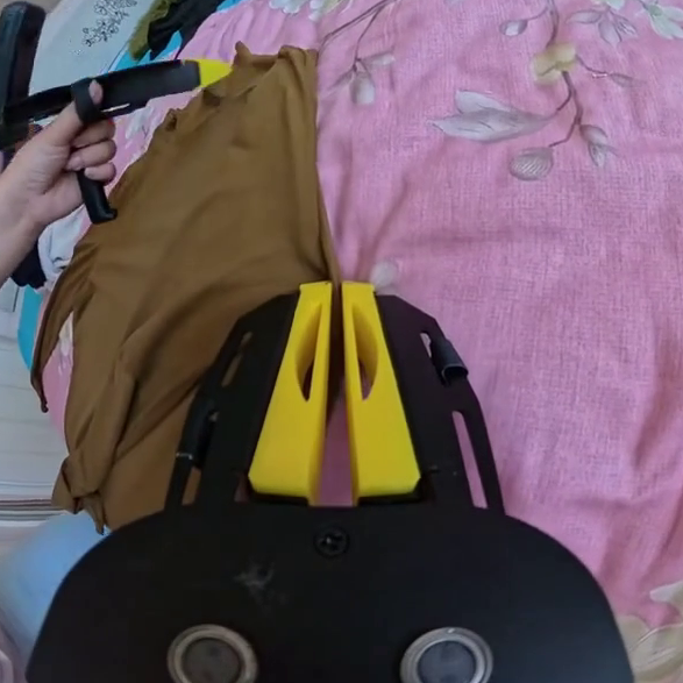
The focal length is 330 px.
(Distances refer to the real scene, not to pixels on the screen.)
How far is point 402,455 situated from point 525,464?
0.07m

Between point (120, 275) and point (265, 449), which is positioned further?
point (120, 275)

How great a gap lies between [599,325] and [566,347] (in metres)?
0.01

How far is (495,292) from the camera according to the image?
0.393 feet

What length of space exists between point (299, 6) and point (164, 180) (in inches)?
9.54

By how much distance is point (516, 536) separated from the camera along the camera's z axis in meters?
0.05

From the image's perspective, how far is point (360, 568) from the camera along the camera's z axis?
4.7 cm

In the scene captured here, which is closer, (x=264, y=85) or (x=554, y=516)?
(x=554, y=516)

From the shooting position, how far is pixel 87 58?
2.566 ft

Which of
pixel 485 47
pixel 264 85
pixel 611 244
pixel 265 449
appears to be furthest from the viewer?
pixel 264 85

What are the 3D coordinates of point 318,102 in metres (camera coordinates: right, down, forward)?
(-0.015, -0.166, 0.189)

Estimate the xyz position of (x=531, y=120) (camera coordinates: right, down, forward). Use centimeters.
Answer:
(9.1, -9.8, 11.5)

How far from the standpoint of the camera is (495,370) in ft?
0.38

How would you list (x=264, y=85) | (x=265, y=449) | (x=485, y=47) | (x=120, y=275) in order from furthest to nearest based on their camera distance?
(x=120, y=275) → (x=264, y=85) → (x=485, y=47) → (x=265, y=449)

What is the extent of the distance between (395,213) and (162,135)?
377 mm

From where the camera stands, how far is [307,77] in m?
0.19

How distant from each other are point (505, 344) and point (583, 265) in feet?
0.14

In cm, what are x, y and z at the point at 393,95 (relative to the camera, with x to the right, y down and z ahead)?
(3.2, -14.0, 15.4)

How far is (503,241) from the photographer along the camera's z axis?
0.12 meters

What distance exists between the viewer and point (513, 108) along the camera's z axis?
0.12 metres

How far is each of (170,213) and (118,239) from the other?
0.467ft

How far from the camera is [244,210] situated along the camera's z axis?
0.20m

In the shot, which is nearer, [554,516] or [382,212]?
[554,516]
